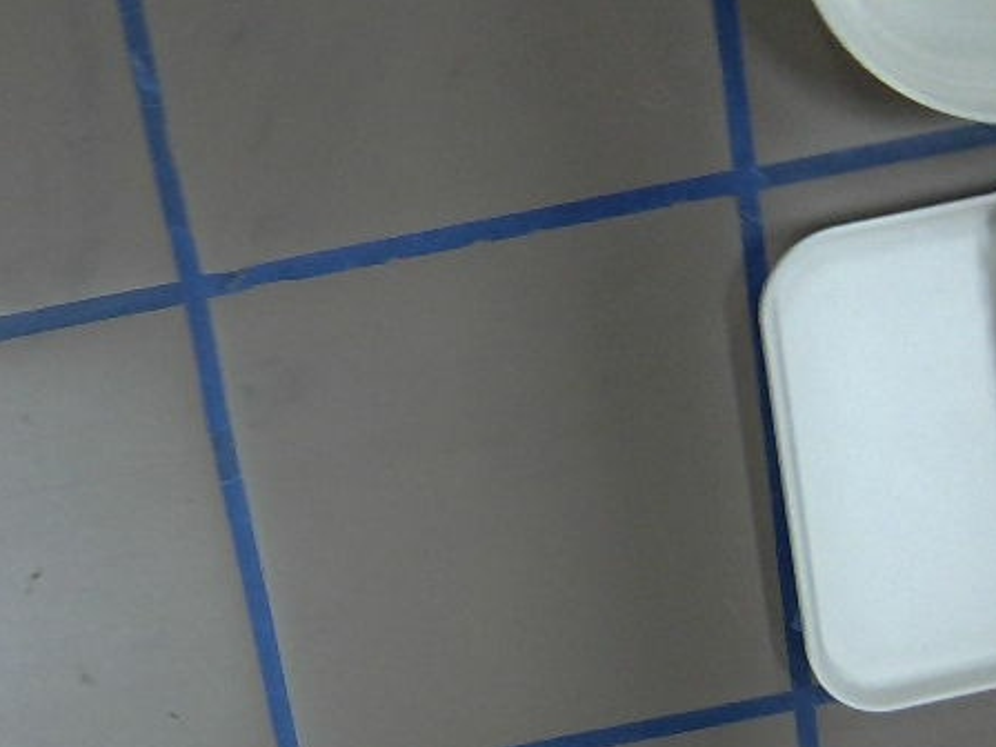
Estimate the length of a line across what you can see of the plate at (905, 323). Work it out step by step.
Physical size ≈ 22.3 cm
Opposite edges: (910, 214), (910, 703)
Apparent size = 703 - 214 = 489 px
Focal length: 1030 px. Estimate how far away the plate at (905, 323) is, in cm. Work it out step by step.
Depth = focal length × physical size / apparent size = 1030 × 22.3 / 489 = 47.0 cm
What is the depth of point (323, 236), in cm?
43.7
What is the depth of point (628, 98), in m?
0.430
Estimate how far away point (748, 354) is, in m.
0.450
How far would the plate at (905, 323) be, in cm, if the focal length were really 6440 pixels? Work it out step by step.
Depth = focal length × physical size / apparent size = 6440 × 22.3 / 489 = 293.7 cm
